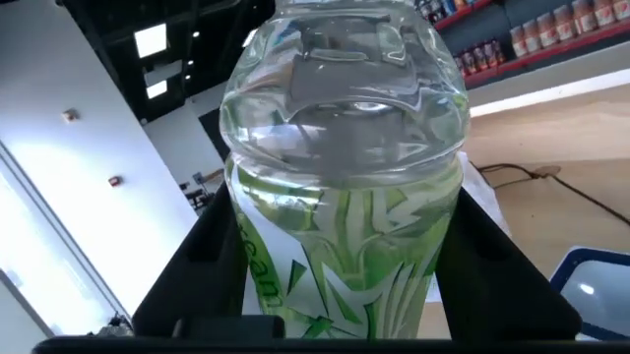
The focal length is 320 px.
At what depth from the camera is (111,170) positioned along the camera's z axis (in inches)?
104.99

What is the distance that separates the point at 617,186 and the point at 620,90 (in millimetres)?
131

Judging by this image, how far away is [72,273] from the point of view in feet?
8.19

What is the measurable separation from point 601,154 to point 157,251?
2990 mm

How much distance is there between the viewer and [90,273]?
8.304 feet

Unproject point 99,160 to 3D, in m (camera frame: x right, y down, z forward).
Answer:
(-1.755, -0.141, 2.635)

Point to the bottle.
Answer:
[344, 147]

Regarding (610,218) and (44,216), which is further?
(44,216)

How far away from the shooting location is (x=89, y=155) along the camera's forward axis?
2603 mm

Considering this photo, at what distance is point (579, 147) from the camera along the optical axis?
0.53 meters

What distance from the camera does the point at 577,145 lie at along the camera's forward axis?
52.8 centimetres

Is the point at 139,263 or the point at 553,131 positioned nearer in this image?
the point at 553,131

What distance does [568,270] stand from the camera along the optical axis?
294 millimetres

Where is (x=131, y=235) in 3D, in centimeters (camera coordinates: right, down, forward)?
(-153.5, 48.8, 271.0)

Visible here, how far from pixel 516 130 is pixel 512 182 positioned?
9.9 centimetres

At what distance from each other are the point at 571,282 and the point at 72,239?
311.3 centimetres

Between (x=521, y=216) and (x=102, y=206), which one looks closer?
(x=521, y=216)

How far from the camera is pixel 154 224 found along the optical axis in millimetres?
2785
